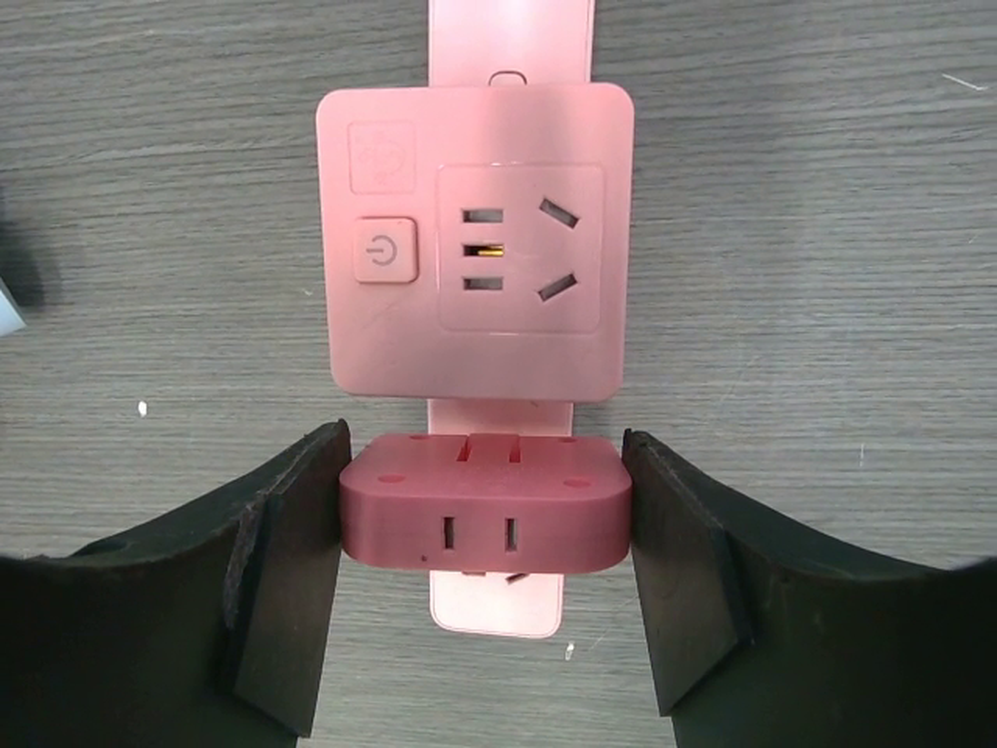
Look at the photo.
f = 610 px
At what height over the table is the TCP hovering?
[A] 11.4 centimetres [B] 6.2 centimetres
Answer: [B]
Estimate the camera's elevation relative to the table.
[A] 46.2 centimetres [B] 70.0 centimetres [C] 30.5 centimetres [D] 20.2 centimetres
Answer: [D]
